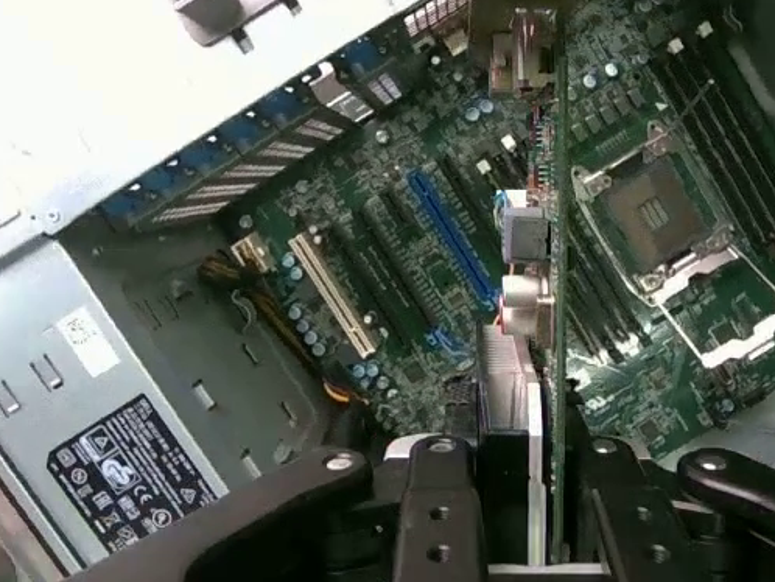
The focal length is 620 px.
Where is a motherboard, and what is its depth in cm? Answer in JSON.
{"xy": [374, 238], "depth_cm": 38.4}
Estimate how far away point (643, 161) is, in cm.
38.5
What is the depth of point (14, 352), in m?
0.24
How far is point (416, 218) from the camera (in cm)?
38.6
